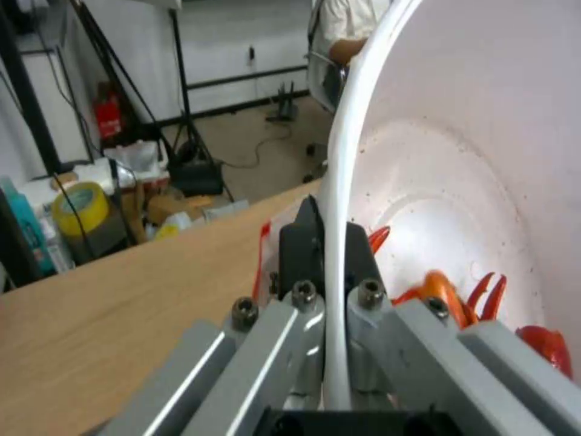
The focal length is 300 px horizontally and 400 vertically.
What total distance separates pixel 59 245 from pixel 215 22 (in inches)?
85.61

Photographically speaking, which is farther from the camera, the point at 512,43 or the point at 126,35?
the point at 126,35

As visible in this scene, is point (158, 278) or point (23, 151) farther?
point (23, 151)

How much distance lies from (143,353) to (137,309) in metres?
0.072

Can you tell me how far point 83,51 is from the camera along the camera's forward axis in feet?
6.947

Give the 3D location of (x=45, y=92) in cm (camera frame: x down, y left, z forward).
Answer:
(-42.7, 109.7, 130.3)

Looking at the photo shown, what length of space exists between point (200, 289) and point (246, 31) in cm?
253.7

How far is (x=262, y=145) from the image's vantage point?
2612 millimetres

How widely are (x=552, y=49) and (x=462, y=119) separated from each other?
0.052m

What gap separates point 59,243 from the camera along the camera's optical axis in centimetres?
76.9

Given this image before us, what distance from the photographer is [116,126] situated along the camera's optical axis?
226.3cm

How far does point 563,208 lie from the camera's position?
192 mm

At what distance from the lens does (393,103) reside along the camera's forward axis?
186mm

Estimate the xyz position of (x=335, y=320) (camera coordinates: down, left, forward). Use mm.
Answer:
(26, -16, 101)

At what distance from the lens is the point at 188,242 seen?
61.5 centimetres

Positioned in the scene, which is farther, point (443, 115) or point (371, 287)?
point (443, 115)

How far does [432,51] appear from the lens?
170mm

